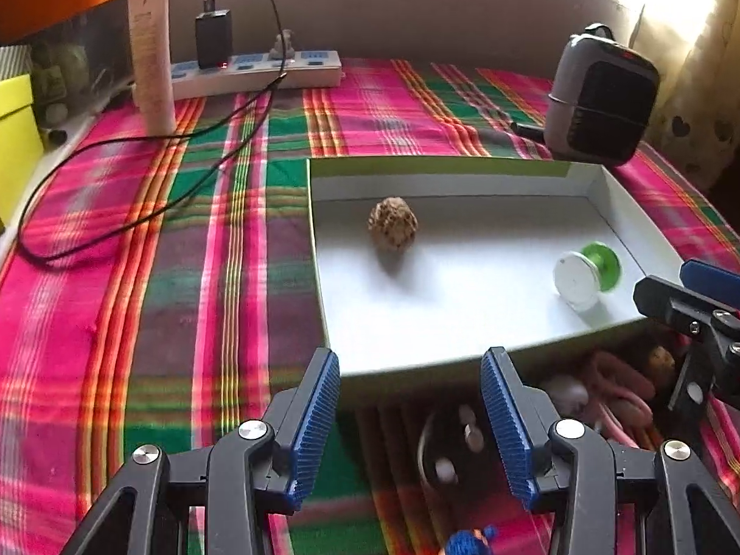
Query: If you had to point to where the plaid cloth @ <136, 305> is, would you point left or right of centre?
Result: left
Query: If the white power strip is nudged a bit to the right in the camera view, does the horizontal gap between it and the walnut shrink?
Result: yes
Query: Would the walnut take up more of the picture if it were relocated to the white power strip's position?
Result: no
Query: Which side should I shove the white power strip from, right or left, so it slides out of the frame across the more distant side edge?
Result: left
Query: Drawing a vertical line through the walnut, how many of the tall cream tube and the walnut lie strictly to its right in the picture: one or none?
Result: none
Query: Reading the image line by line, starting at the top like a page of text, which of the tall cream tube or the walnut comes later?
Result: the walnut
